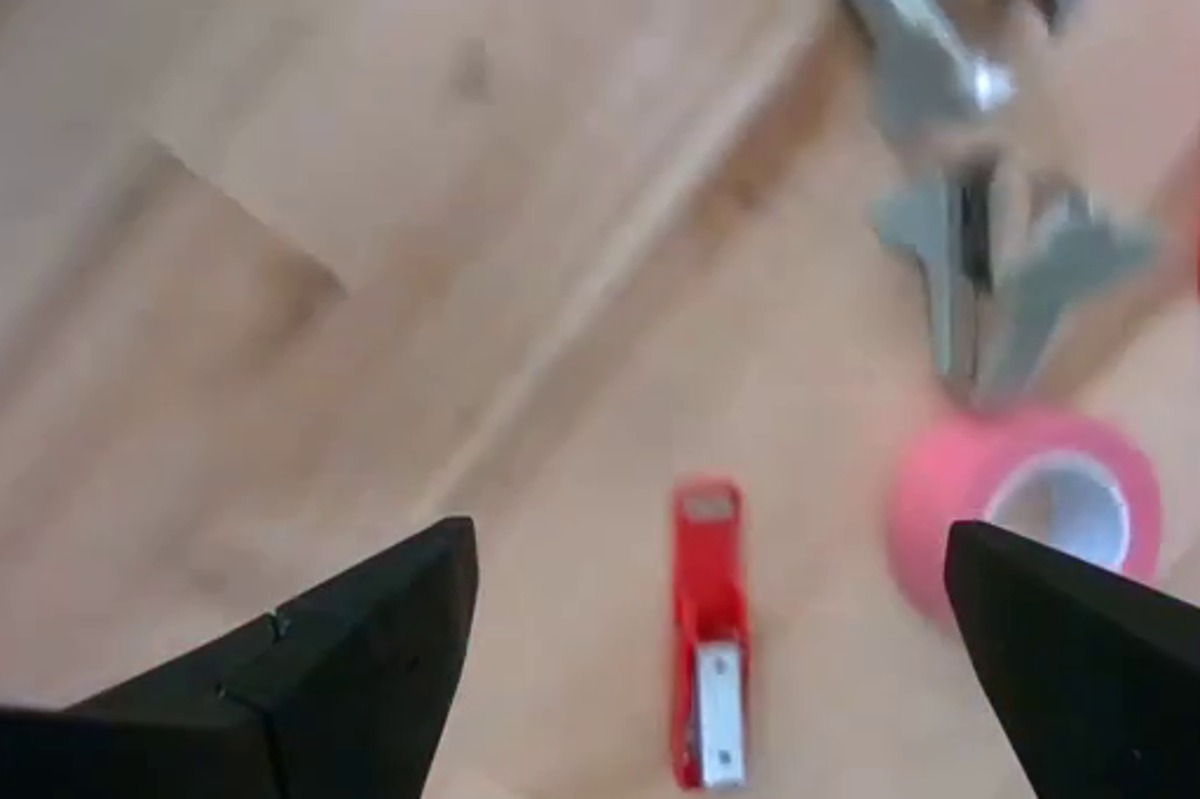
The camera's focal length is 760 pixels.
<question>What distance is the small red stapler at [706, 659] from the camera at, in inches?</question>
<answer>Roughly 7.0 in from the viewpoint.</answer>
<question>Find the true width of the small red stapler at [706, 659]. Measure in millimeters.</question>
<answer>About 18 mm, judging by the image.</answer>
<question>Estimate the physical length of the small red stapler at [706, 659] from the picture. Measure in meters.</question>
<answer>About 0.074 m.</answer>
